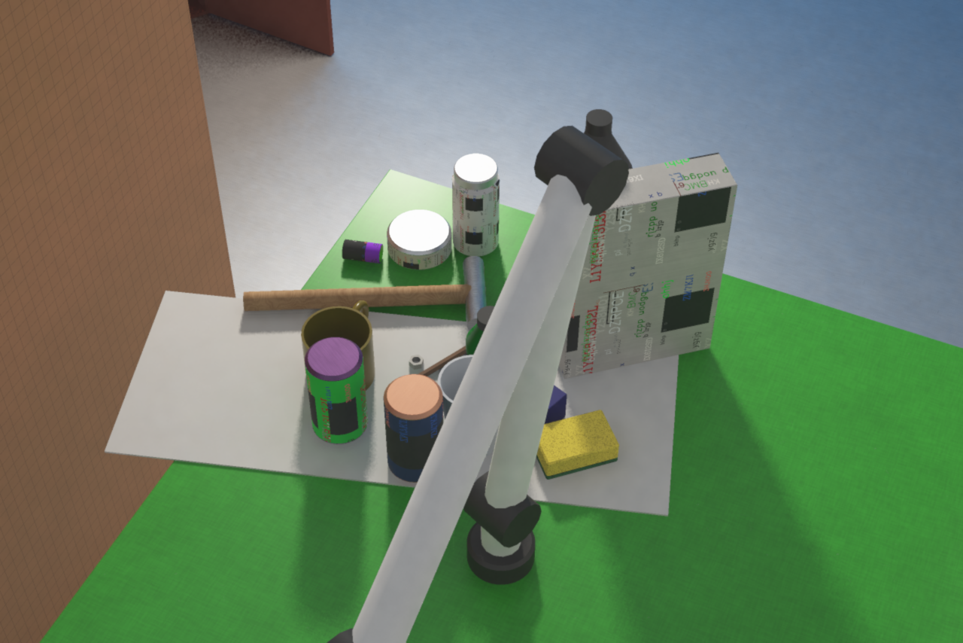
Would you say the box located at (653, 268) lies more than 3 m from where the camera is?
no
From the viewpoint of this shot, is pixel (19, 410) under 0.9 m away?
no
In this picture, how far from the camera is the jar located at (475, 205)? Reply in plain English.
Depth: 1.96 m.
